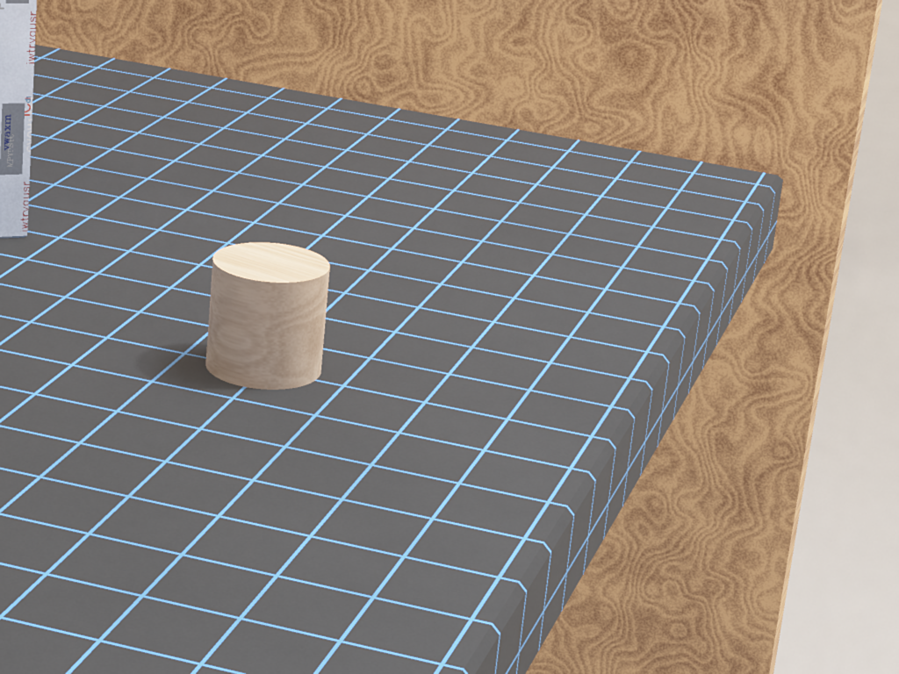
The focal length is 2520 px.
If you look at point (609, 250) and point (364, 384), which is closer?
point (364, 384)

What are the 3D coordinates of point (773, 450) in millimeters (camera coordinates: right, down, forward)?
(138, 48, 1070)

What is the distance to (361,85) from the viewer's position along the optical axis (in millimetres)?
1070

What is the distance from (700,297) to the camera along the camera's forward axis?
0.761m

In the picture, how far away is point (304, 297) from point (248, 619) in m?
0.135

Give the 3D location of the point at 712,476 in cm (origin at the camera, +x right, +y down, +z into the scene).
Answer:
(11.3, 6.0, 108.2)

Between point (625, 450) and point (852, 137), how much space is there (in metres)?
0.386

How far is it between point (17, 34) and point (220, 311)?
0.408ft

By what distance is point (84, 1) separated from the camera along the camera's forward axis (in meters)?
1.094

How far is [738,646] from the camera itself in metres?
1.104

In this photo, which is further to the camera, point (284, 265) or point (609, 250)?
point (609, 250)

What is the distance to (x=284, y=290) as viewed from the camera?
65.0cm

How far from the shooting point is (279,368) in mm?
658

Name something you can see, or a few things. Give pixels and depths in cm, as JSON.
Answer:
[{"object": "cylinder", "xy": [267, 315], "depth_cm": 65.2}]

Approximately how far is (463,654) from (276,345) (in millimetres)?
146

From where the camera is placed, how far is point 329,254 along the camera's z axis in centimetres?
76.4

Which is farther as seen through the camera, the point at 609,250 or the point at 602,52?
the point at 602,52

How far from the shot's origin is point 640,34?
3.375 ft
